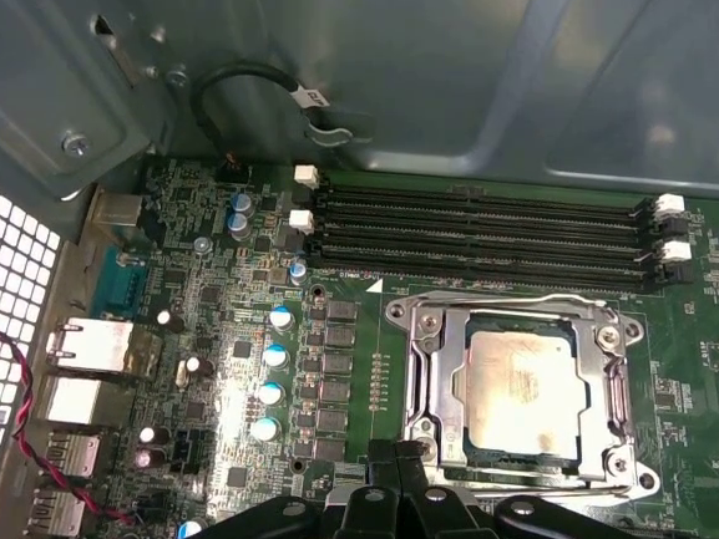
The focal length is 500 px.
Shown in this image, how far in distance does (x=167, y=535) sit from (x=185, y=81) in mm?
156

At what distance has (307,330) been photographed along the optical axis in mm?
194

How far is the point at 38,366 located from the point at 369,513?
0.389 ft

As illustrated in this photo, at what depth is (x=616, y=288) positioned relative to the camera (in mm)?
200

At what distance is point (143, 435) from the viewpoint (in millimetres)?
170

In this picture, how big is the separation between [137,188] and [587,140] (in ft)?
0.605

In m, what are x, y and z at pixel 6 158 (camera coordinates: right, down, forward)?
(-0.098, -0.031, 0.136)

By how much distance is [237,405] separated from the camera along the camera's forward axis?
0.604 feet

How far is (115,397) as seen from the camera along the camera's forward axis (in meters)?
0.170

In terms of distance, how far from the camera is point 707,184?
0.209 metres

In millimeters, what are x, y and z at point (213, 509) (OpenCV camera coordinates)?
(-51, 85, 172)

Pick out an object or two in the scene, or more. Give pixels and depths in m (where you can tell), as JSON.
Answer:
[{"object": "cpu cover", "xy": [446, 380], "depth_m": 0.182}, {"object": "red-black wire", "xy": [28, 395]}, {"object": "thin wire lever", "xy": [504, 299]}]

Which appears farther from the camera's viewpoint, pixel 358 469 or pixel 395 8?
pixel 358 469

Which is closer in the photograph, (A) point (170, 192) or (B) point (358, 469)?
(B) point (358, 469)

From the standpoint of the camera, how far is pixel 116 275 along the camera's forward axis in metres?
0.191

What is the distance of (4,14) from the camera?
4.23 inches

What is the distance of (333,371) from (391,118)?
0.099m
